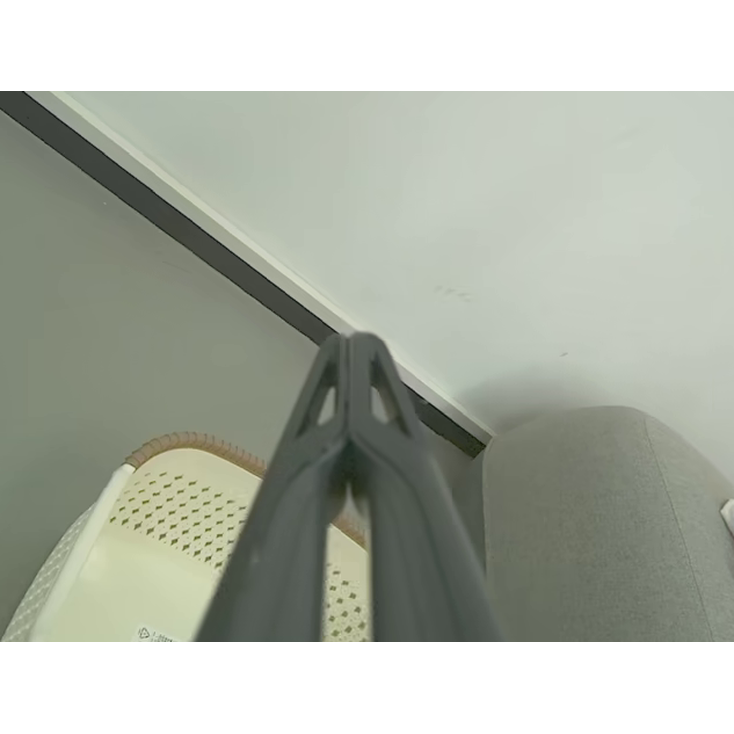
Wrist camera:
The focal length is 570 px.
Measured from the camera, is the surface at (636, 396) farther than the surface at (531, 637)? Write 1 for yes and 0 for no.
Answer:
1
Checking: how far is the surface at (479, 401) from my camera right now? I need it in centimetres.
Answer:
Close to 87.2 centimeters.
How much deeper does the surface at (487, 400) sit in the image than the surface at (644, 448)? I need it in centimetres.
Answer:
20.0 centimeters behind.
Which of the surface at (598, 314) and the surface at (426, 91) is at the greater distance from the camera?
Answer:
Looks like the surface at (598, 314).
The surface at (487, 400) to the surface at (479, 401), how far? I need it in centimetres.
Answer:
I get 1.2 centimeters.
